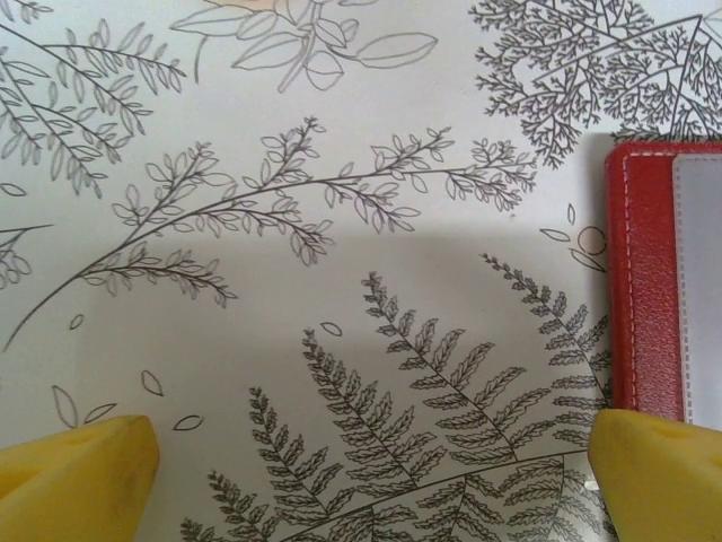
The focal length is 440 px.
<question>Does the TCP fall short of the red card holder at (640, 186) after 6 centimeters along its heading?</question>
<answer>No.</answer>
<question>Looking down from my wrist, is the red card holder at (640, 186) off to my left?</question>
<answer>No.</answer>
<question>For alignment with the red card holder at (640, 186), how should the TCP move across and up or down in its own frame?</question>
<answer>Right: 6.4 centimeters, up: 4.5 centimeters.</answer>
